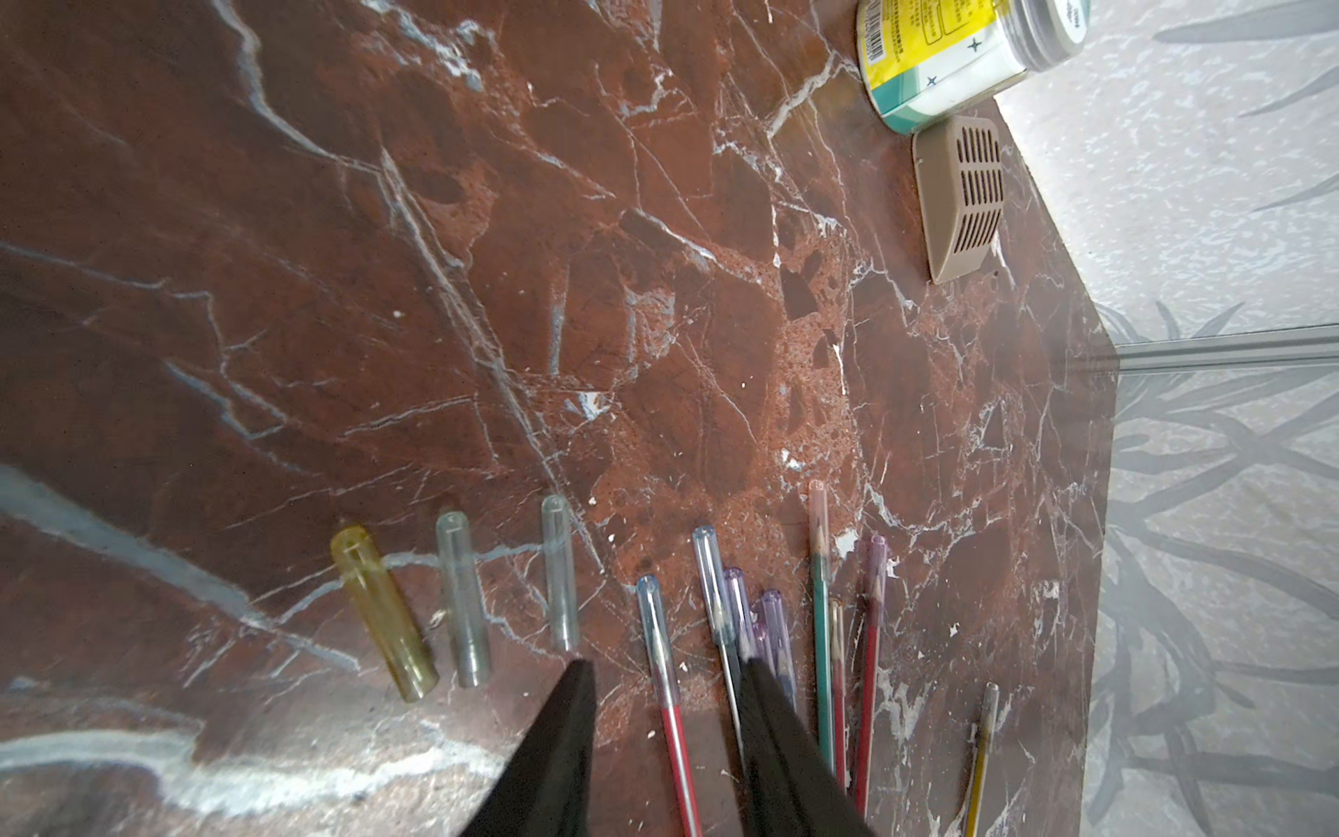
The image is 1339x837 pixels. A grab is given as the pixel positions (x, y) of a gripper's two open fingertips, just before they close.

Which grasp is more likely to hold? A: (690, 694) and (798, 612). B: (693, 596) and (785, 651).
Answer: A

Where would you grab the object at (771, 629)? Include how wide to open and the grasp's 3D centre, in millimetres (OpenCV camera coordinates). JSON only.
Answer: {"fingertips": [[690, 653], [783, 579]], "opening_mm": 61, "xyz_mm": [34, 82, 210]}

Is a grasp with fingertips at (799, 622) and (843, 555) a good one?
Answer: No

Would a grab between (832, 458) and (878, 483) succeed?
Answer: No

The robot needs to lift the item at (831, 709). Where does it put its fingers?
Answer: [[794, 649], [848, 657]]

